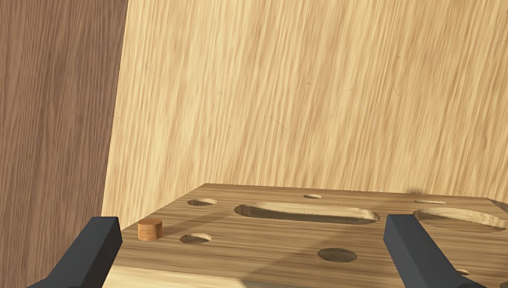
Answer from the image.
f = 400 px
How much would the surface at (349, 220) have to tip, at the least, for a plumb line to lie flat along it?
84 degrees
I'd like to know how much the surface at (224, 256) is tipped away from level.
90 degrees
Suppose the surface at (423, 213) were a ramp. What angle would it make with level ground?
38 degrees
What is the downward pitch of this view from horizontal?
75 degrees
